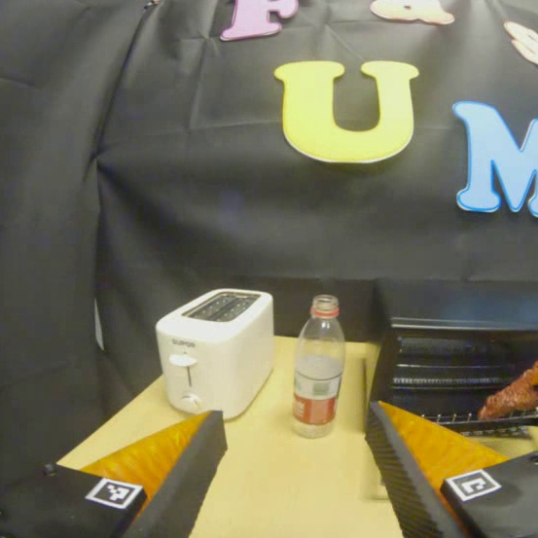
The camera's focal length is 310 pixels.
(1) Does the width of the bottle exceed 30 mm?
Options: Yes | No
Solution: Yes
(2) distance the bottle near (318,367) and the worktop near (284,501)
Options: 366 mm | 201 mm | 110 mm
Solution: 201 mm
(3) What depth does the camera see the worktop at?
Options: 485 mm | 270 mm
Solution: 270 mm
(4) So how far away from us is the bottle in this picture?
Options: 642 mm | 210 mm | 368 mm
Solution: 368 mm
